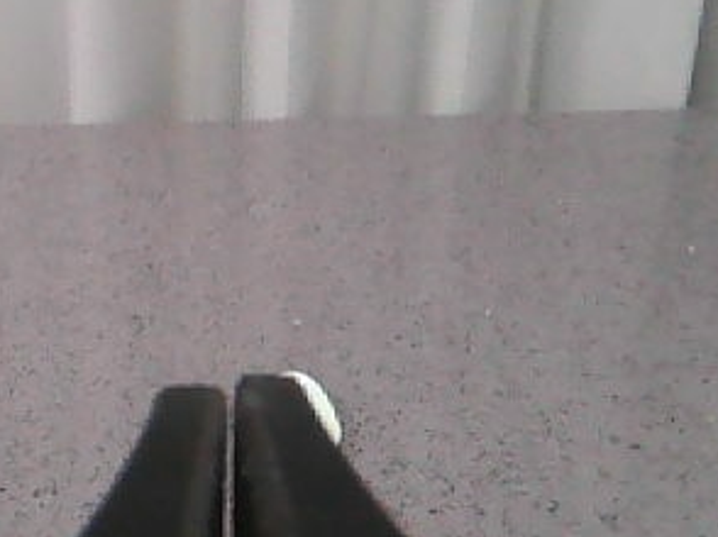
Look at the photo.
pixel (350, 233) or pixel (260, 8) farther away ... pixel (260, 8)
pixel (645, 176) depth estimate ... 0.75 m
closer one (pixel (465, 447), pixel (208, 267)) ... pixel (465, 447)
distance camera to pixel (536, 311) ... 0.60 m
pixel (247, 472) distance from viewpoint ... 0.10 m
